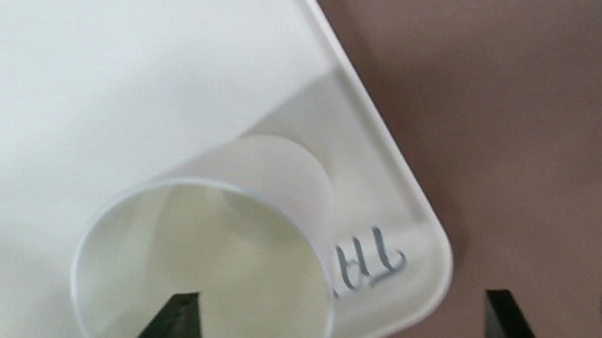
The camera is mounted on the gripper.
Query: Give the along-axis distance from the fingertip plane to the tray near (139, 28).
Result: The tray near (139, 28) is 6.2 cm ahead.
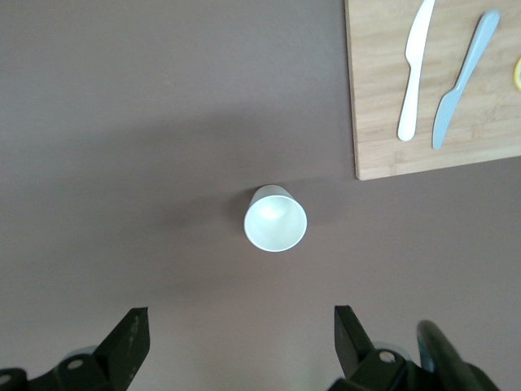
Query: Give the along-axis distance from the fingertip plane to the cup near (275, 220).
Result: The cup near (275, 220) is 30.4 cm ahead.
